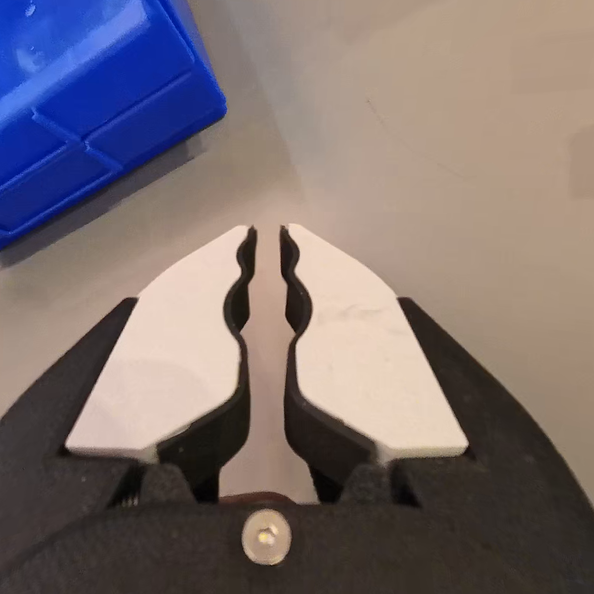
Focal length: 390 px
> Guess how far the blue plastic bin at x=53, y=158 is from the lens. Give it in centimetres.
roughly 16.2 cm
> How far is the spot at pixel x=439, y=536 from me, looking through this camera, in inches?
roughly 2.1 in
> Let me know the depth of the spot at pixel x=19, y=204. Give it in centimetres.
roughly 18.2 cm
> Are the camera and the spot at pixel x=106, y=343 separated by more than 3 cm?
yes
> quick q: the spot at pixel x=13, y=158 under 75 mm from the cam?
no
